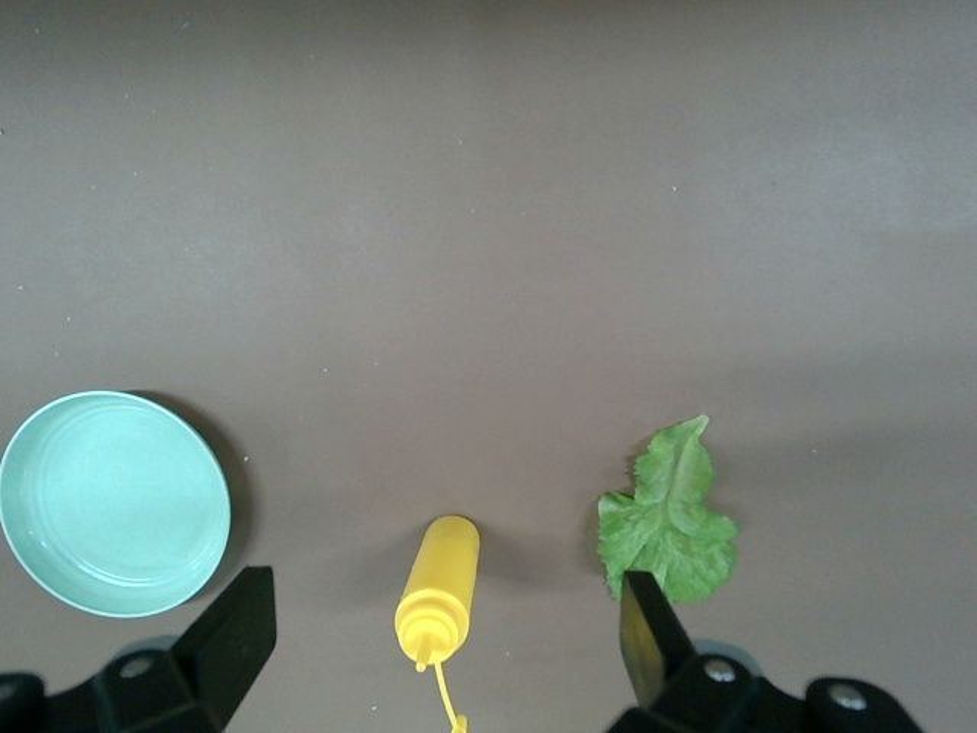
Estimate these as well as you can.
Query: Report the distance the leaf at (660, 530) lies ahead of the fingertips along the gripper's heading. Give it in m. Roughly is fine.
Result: ~0.31 m
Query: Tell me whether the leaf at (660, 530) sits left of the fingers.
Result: no
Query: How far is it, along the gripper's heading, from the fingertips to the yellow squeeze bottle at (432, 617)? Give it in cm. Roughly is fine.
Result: ~19 cm
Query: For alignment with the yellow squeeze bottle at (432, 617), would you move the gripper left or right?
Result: left
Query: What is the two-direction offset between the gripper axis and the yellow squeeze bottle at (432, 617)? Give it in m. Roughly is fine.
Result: 0.02 m left; 0.12 m down
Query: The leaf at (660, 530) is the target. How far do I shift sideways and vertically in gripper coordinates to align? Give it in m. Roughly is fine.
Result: 0.15 m right; 0.11 m down
